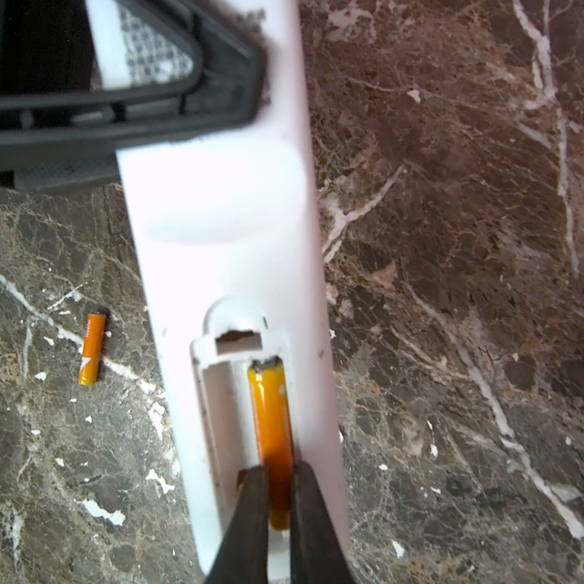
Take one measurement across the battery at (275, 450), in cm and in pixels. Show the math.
Physical size ~ 4.3 cm
Edges: (265, 363), (285, 530)
Apparent size = sqrt((285 - 265)**2 + (530 - 363)**2) = 168 px
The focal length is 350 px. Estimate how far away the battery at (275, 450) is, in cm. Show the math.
Distance from the camera = focal length * physical size / apparent size = 350 * 4.3 / 168 = 9.0 cm
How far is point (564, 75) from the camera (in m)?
0.194
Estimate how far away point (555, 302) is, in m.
0.188
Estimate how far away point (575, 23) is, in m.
0.195
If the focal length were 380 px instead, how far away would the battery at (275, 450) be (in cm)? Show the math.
Distance from the camera = focal length * physical size / apparent size = 380 * 4.3 / 168 = 9.7 cm
